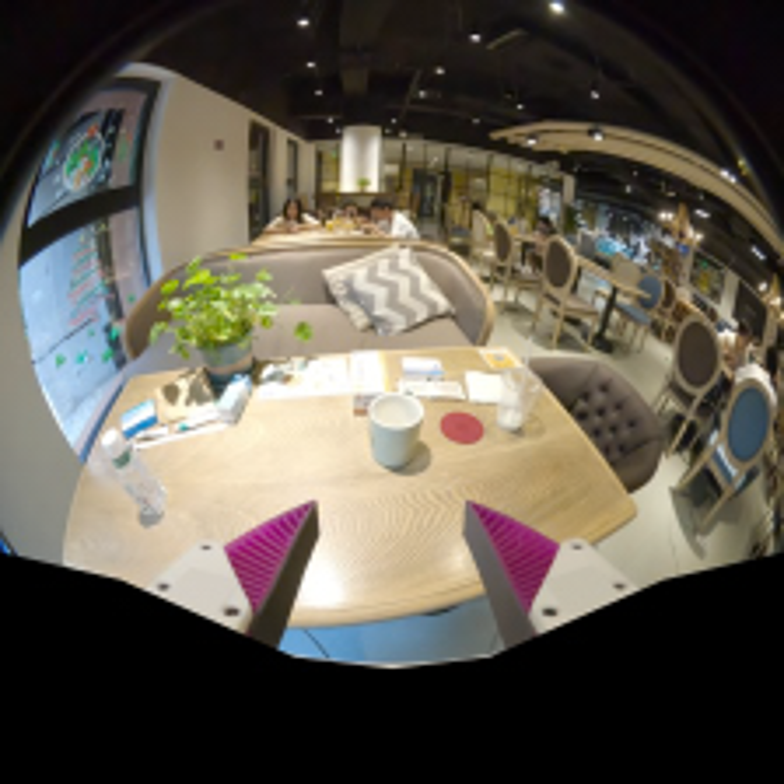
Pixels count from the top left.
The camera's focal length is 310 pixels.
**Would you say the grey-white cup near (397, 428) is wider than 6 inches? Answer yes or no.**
no

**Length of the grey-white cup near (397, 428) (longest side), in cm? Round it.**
Around 13 centimeters long.

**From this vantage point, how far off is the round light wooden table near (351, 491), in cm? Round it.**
It's roughly 46 centimeters from the lens.

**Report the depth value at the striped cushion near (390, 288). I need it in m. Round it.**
It's roughly 1.36 meters from the lens.

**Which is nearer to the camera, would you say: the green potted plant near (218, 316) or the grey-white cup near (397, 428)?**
Pretty sure it's the grey-white cup.

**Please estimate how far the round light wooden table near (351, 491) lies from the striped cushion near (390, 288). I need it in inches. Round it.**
roughly 43 inches

